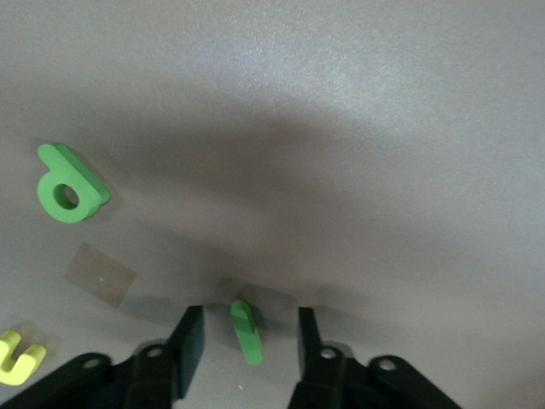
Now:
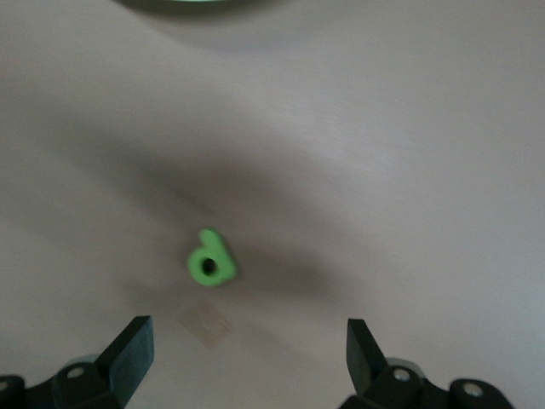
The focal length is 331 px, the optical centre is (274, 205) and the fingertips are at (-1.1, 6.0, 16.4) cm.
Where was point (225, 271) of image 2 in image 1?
[89, 197]
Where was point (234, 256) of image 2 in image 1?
[98, 173]
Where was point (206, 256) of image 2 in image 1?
[57, 181]
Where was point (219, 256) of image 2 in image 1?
[73, 177]
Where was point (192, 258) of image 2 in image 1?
[42, 189]
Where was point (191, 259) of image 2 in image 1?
[41, 190]
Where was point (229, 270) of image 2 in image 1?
[94, 195]
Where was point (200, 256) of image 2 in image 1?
[50, 183]
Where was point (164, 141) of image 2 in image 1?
out of view
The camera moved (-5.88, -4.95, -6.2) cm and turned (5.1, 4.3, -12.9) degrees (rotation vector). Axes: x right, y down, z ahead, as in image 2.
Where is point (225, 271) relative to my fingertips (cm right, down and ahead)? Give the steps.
Match in image 1: (89, 197)
Lens distortion: small
Without the rotation = (89, 197) rotated by (-5.1, -4.3, 12.9) degrees = (59, 181)
Shift in x = 59 - 225 = -166 px
Pixels from centre = 59 - 274 = -215 px
Depth = (focal length · move right - pixels from centre · move ahead) / shift = (331 · (-5.88) - (-215) · (-6.2)) / (-166) = (-1946.28 - 1333) / (-166) = -3279.28 / (-166) = 19.8 cm
Right of the camera = (x - centre x) · depth / focal length = (225 - 274) · 19.8 / 331 = -2.9 cm
Down from the camera = (y - centre y) · depth / focal length = (271 - 205) · 19.8 / 331 = 3.9 cm
From the fingertips = (right, down, depth) - fingertips = (-2.9, 3.9, 19.8) - (-1.1, 6.0, 16.4) = (-1.8, -2.1, 3.4) cm
Between the fingers? no
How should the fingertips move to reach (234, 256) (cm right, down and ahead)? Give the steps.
Match in image 1: (98, 173)
Lens distortion: small
Without the rotation = (98, 173) rotated by (-5.1, -4.3, 12.9) degrees = (76, 159)
Shift in x = 76 - 234 = -158 px
Pixels from centre = 76 - 274 = -198 px
Depth = (focal length · move right - pixels from centre · move ahead) / shift = (331 · (-5.88) - (-198) · (-6.2)) / (-158) = (-1946.28 - 1227.6) / (-158) = -3173.88 / (-158) = 20.1 cm
Right of the camera = (x - centre x) · depth / focal length = (234 - 274) · 20.1 / 331 = -2.4 cm
Down from the camera = (y - centre y) · depth / focal length = (256 - 205) · 20.1 / 331 = 3.1 cm
From the fingertips = (right, down, depth) - fingertips = (-2.4, 3.1, 20.1) - (-1.1, 6.0, 16.4) = (-1.3, -2.9, 3.7) cm
Between the fingers? no
